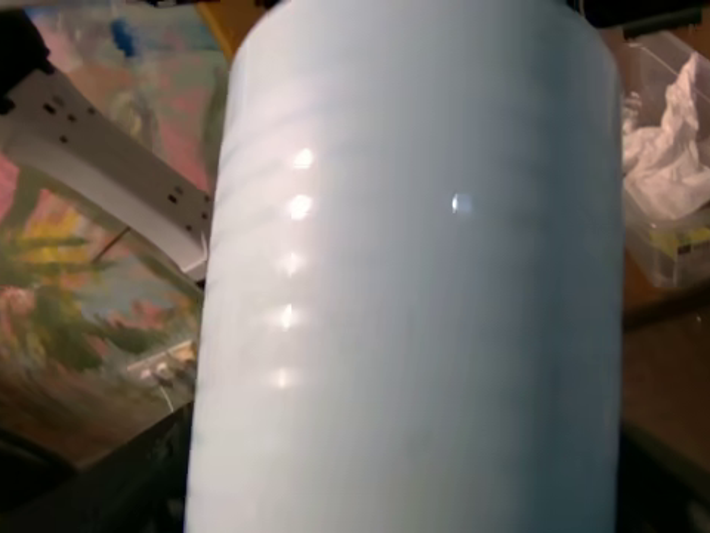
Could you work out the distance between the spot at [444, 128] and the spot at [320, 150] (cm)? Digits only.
1.7

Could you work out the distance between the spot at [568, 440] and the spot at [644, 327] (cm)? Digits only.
39.7

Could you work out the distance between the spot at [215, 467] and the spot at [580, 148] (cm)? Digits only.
6.8

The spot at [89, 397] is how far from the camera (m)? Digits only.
1.596

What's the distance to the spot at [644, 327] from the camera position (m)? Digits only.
0.391

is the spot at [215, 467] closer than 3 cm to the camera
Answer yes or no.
no

